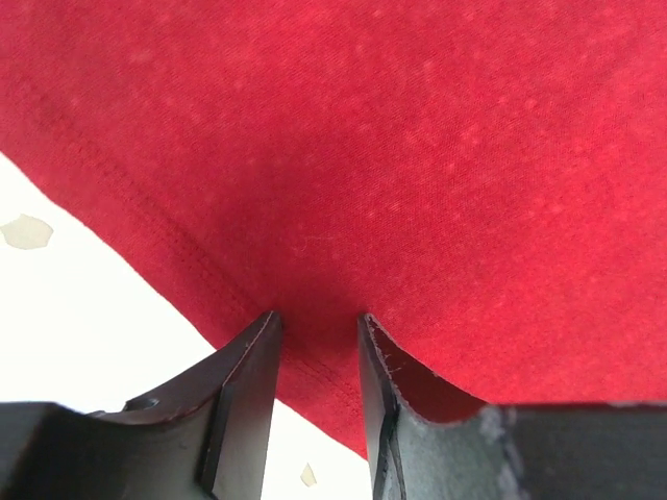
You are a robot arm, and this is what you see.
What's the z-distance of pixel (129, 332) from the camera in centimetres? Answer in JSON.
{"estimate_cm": 15.2}
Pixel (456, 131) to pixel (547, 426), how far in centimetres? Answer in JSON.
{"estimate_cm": 10.7}
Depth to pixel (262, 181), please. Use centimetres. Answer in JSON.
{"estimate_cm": 12.7}
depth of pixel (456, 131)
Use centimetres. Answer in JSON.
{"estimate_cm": 12.5}
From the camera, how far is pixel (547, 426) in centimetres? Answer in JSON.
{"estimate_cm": 3.3}
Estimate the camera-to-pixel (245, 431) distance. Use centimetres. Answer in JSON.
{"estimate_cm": 8.8}
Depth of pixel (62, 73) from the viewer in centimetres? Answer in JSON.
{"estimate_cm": 10.8}
